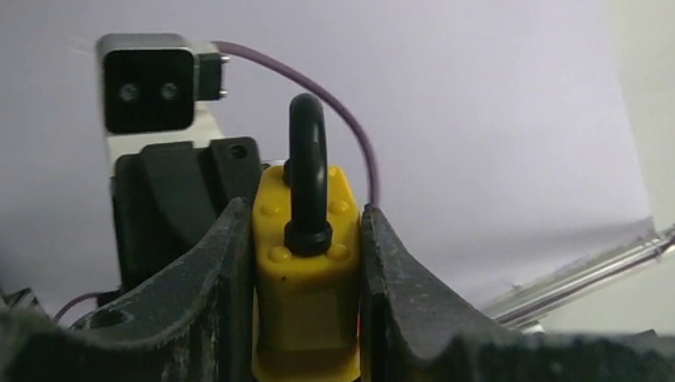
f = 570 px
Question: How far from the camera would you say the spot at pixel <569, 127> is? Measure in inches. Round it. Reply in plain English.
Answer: 33 inches.

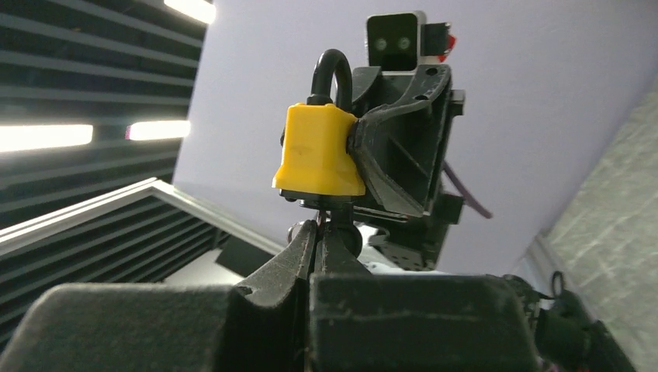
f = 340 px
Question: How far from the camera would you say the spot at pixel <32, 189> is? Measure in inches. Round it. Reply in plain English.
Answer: 81 inches.

